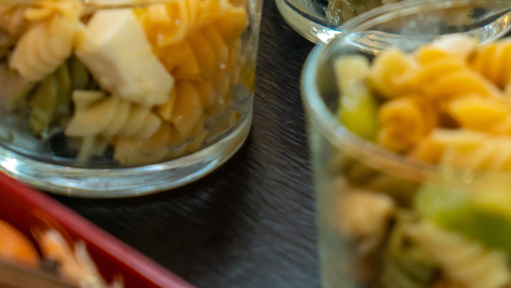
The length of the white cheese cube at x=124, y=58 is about 25mm.
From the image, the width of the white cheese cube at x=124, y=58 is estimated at 15mm.
